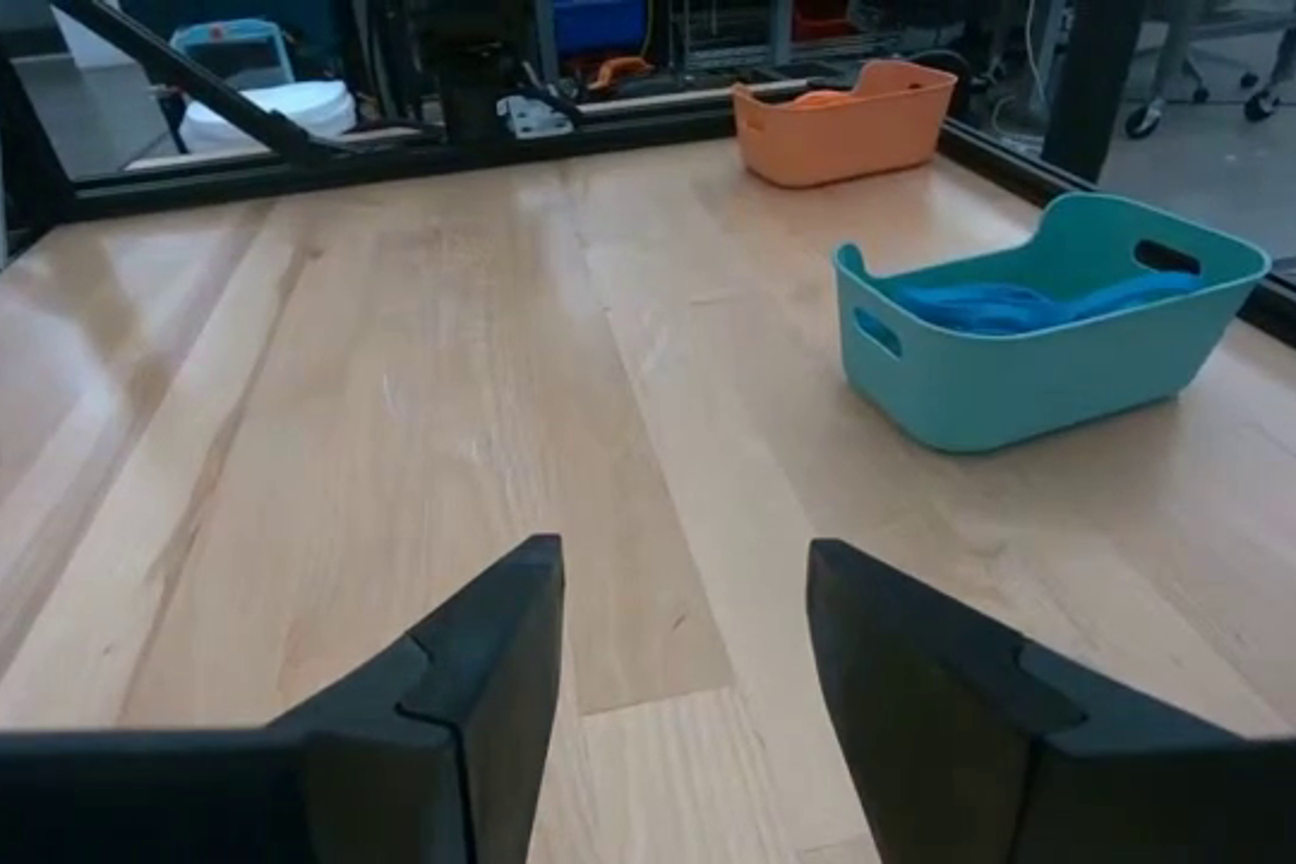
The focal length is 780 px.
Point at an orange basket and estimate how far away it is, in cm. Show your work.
Position in the image: (834, 135)
Edges: (741, 141), (947, 105)
Size in pixels = sqrt((947 - 741)^2 + (141 - 105)^2) = 209 px
Physical size: about 15.3 cm
Distance from the camera = focal length * physical size / size in pixels = 780 * 15.3 / 209 = 57.1 cm
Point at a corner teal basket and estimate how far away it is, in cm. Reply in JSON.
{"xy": [978, 392], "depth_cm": 28.6}
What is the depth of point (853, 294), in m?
0.320
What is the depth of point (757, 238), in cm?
50.6
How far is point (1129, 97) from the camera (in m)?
3.346
